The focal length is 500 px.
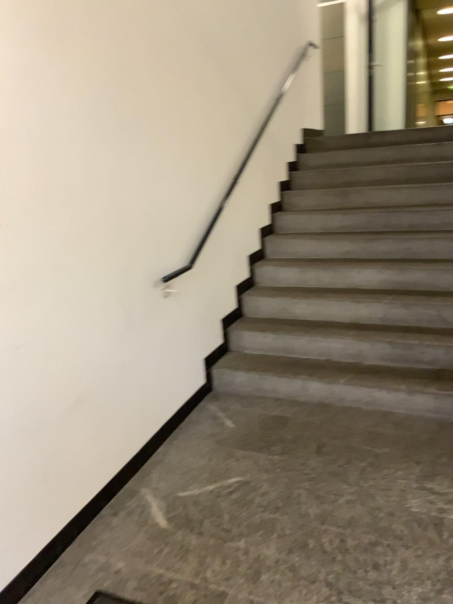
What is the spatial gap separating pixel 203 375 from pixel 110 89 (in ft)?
5.72

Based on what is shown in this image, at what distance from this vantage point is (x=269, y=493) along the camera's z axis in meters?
2.20

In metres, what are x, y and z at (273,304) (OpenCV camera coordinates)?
(0.35, 0.06, 3.58)

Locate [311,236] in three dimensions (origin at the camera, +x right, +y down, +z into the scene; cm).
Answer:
(71, -49, 415)

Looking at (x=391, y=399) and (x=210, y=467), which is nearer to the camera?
(x=210, y=467)

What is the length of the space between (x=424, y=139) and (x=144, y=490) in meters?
4.18

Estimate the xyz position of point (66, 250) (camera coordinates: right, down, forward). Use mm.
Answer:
(-613, -174, 1920)

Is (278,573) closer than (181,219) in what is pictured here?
Yes

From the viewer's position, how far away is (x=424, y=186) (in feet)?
14.0

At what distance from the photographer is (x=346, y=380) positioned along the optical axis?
117 inches

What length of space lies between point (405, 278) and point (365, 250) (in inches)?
18.7

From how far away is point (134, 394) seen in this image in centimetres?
241

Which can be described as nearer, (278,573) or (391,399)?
(278,573)

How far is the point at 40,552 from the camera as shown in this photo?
72.9 inches

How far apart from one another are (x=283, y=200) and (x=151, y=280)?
2.52 meters

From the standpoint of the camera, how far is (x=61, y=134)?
1.87 meters

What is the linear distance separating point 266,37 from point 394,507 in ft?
11.6

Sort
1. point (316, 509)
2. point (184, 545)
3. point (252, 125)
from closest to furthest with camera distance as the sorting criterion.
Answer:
point (184, 545)
point (316, 509)
point (252, 125)

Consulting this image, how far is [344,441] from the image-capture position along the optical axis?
2557 mm

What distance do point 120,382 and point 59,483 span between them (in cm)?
52

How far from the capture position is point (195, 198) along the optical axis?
2.95m

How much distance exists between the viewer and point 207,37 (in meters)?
3.01

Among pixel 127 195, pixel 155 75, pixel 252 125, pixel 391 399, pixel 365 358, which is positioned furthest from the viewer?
pixel 252 125
